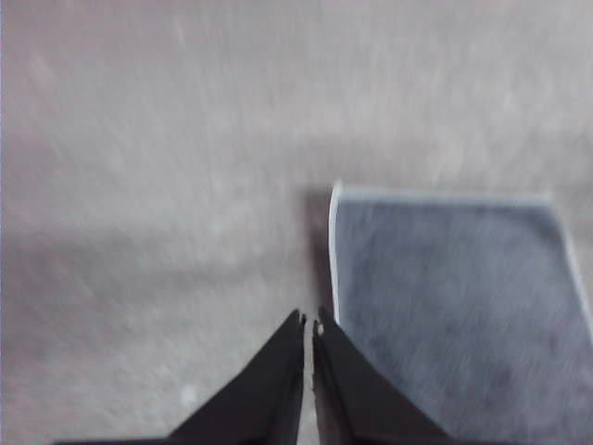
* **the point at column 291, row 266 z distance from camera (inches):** 11
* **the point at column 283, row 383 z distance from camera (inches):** 3
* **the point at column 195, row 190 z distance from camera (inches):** 11
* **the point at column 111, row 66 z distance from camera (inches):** 12
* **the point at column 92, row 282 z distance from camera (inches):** 10
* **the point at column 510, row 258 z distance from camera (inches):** 14
